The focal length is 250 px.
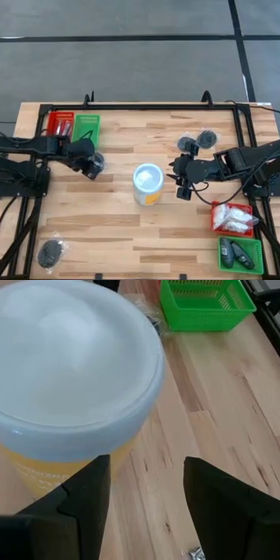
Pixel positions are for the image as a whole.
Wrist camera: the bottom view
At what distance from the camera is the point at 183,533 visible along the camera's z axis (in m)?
0.301

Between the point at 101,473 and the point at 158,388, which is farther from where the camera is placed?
the point at 158,388

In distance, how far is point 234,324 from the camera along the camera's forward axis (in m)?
0.473

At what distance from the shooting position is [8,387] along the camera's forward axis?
108 mm

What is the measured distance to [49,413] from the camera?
0.106 metres

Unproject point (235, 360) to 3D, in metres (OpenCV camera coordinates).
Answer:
(0.169, -0.107, 0.462)

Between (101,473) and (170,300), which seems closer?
(101,473)

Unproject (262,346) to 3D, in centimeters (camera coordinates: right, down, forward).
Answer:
(23.3, -14.0, 49.5)

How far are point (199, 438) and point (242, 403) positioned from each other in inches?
4.23

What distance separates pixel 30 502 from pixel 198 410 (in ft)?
0.866

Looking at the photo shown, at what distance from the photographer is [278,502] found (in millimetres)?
68

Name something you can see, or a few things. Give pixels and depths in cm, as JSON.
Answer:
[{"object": "white cup", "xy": [57, 366], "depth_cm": 11.9}]

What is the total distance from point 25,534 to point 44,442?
0.077 meters

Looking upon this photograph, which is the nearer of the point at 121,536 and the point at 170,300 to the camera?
the point at 121,536

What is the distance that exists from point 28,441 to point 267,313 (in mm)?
566

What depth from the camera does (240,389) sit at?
42.9 cm

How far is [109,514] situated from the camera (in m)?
0.291

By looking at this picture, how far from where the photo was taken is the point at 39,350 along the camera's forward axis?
12.1 centimetres
